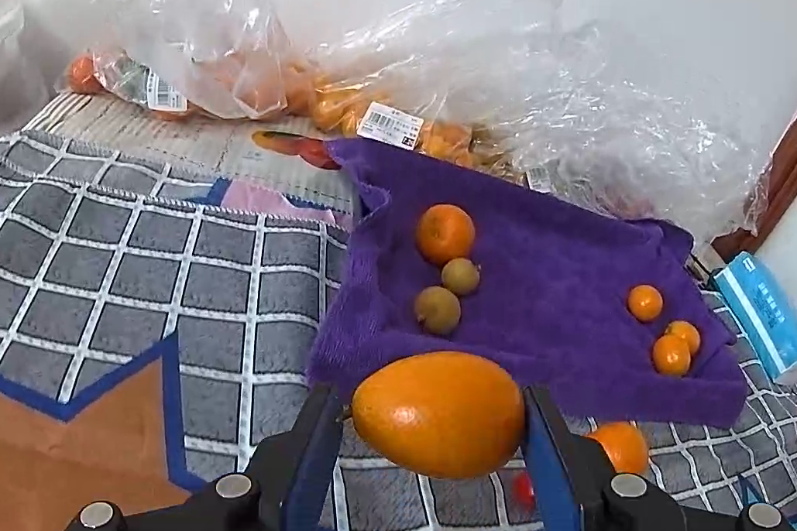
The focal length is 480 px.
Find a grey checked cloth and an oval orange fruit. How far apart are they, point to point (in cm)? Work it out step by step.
Grey checked cloth: pixel (56, 258), depth ≈ 20.5 cm
Oval orange fruit: pixel (439, 412), depth ≈ 10.3 cm
Difference across the image ≈ 21.3 cm
Depth difference = 20.5 - 10.3 = 10.2 cm
Distance = √(difference across the image² + depth difference²) = √(21.3² + 10.2²) = 23.6 cm
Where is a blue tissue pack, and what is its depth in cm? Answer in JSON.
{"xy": [749, 289], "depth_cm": 46.4}
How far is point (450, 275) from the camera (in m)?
0.307
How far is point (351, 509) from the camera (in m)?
0.183
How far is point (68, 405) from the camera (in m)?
0.155
